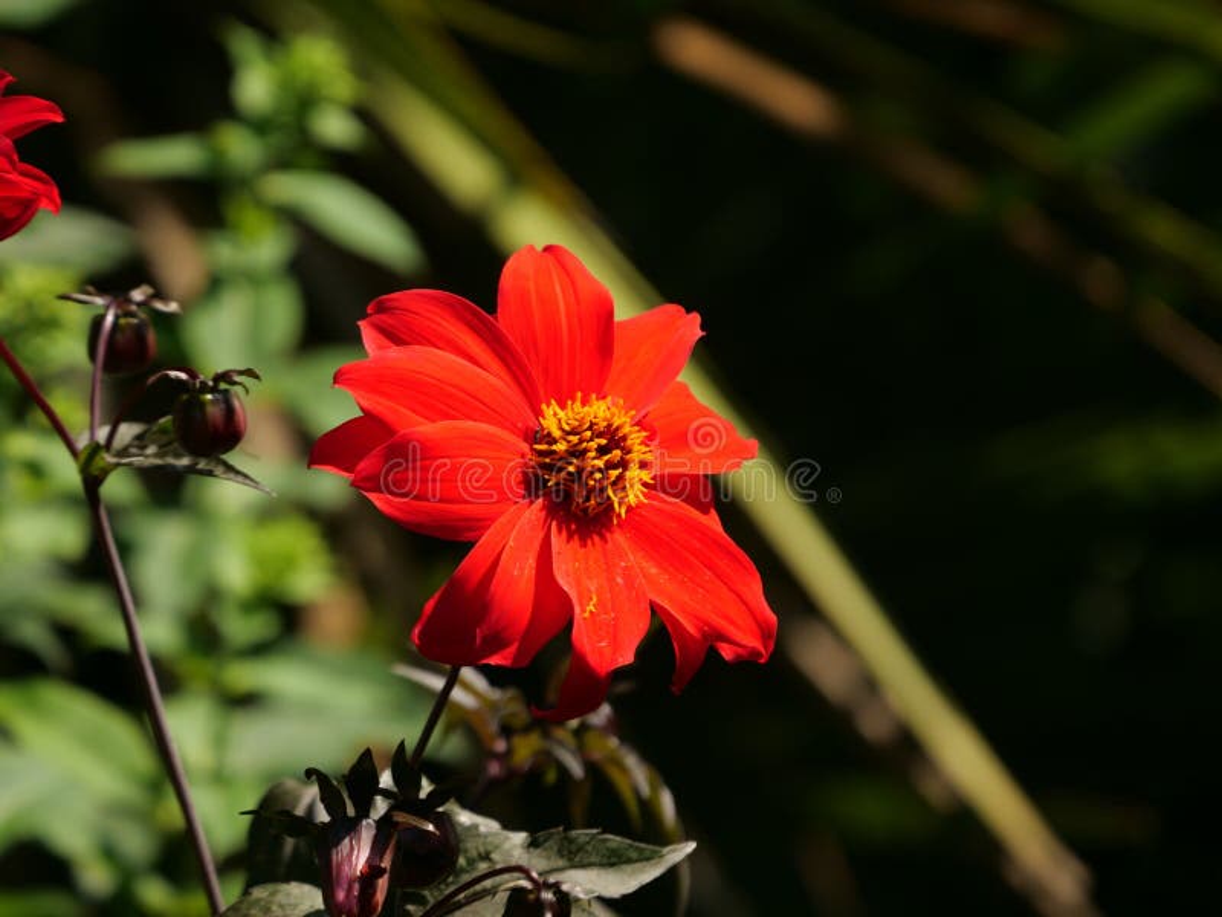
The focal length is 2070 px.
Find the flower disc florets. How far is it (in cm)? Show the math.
Pixel: (593, 456)
Edge pixels: (544, 405), (636, 503)
Size in pixels = √((636 - 544)² + (503 - 405)²) = 134 px
True size ≈ 2.2 cm
Distance from the camera = focal length × true size / size in pixels = 2070 × 2.2 / 134 = 34.0 cm
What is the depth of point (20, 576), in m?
0.497
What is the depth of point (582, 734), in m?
0.354
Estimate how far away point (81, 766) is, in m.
0.497
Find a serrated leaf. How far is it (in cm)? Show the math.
Pixel: (601, 861)
Edge pixels: (527, 858), (691, 852)
Size in pixels = √((691 - 527)² + (858 - 852)²) = 164 px
True size ≈ 2.4 cm
Distance from the camera = focal length × true size / size in pixels = 2070 × 2.4 / 164 = 30.3 cm
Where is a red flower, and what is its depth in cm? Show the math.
Pixel: (553, 476)
Edge pixels: (402, 292), (732, 659)
Size in pixels = √((732 - 402)² + (659 - 292)²) = 494 px
True size ≈ 7.8 cm
Distance from the camera = focal length × true size / size in pixels = 2070 × 7.8 / 494 = 32.7 cm
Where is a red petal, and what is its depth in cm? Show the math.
Pixel: (433, 390)
Edge pixels: (336, 373), (533, 411)
Size in pixels = √((533 - 336)² + (411 - 373)²) = 201 px
True size ≈ 3.1 cm
Distance from the camera = focal length × true size / size in pixels = 2070 × 3.1 / 201 = 31.9 cm
